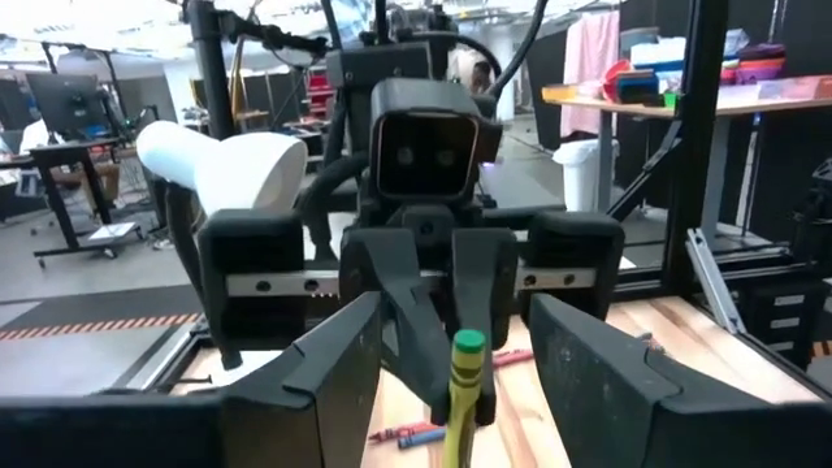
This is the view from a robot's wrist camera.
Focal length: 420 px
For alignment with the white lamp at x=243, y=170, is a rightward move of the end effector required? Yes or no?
no
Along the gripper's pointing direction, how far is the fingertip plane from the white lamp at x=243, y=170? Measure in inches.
11.4 inches
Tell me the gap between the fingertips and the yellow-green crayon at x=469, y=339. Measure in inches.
0.4 inches
